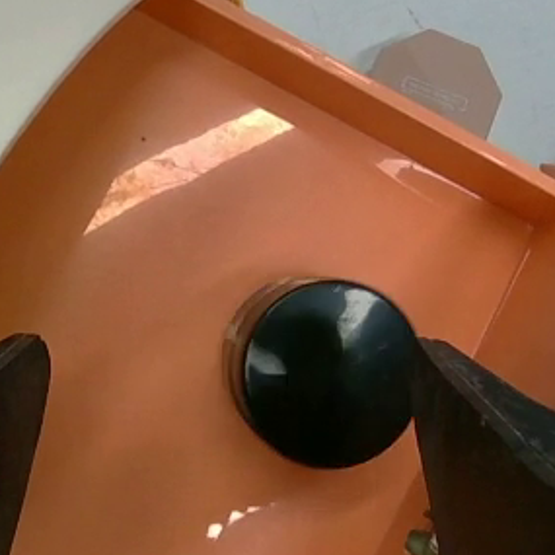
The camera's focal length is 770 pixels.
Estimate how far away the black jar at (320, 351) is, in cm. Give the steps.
Real size ~ 4.5 cm
Endpoints: (320, 279), (320, 468)
Size in the image = 468 - 279 = 189 px
Depth = focal length * real size / size in the image = 770 * 4.5 / 189 = 18.3 cm
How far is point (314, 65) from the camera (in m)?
0.194
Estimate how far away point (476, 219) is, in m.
0.215
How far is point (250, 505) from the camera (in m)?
0.209
